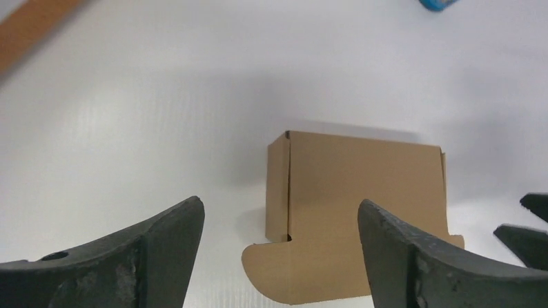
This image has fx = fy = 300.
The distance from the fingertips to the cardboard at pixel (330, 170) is 4.7 inches.
